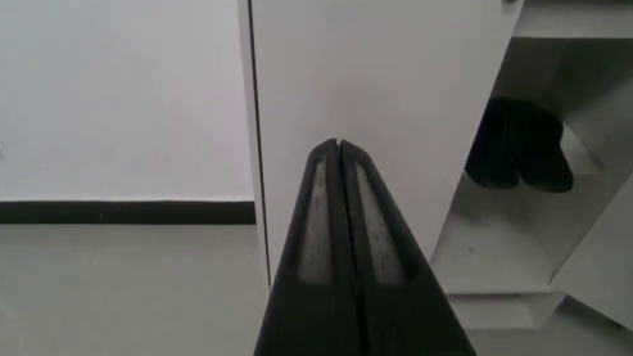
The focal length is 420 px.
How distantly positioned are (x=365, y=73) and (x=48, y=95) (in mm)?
645

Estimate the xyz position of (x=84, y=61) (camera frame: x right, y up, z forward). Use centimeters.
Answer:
(-41.1, 20.6, 72.6)

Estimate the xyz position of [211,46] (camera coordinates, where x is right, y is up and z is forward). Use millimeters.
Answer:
(-182, 225, 715)

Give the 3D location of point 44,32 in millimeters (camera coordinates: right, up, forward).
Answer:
(-459, 244, 689)

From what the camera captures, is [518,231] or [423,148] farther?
[518,231]

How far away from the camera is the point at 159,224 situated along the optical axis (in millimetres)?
992

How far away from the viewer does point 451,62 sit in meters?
0.44

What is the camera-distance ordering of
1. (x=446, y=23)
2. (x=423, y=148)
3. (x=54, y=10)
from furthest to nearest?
(x=54, y=10) → (x=423, y=148) → (x=446, y=23)

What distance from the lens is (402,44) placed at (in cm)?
42.0

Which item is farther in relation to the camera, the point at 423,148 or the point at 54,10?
the point at 54,10

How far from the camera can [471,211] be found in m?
0.88

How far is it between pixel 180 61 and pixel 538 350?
0.88 meters

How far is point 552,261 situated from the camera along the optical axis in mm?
780

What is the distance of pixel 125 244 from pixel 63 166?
21.8 centimetres

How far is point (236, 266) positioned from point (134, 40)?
1.661 ft

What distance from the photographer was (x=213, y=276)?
3.002ft

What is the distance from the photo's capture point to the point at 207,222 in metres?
0.99

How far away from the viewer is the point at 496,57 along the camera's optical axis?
439 millimetres

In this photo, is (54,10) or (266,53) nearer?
(266,53)

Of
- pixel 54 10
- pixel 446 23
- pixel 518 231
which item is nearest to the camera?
pixel 446 23

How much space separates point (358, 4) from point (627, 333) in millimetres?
914

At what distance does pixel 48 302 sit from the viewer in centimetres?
85.7

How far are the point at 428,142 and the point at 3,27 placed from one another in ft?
2.33
